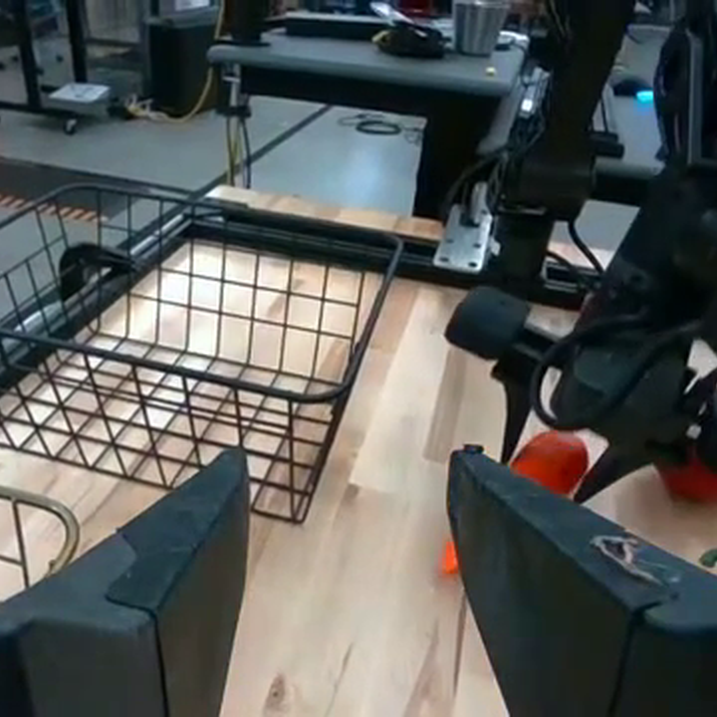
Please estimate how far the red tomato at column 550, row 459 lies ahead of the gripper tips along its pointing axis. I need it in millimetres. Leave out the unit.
278

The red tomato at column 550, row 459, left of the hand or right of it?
right

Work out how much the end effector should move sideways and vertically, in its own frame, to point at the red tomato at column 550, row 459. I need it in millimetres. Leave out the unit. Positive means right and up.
(157, -146)

